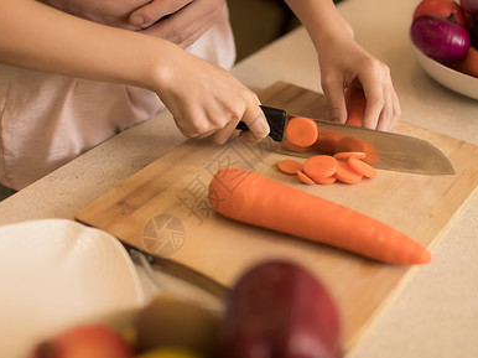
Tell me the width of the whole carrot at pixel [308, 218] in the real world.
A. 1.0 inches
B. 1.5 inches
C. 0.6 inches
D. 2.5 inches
B
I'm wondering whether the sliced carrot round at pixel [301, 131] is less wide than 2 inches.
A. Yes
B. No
A
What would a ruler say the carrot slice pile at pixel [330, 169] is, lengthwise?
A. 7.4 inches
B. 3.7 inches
B
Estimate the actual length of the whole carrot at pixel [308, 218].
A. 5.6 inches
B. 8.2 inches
B
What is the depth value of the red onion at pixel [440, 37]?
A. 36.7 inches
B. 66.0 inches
A
